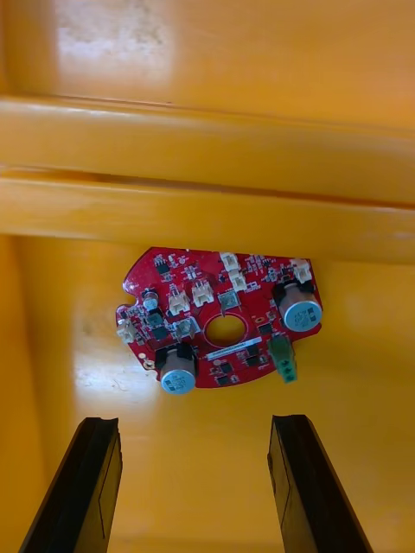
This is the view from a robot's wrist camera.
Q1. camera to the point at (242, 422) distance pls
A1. About 7.6 in.

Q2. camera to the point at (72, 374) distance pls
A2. About 7.3 in.

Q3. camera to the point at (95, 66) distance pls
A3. About 5.1 in.

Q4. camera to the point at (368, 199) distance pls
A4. About 3.3 in.

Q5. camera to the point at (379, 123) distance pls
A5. About 5.3 in.

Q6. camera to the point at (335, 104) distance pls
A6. About 5.2 in.

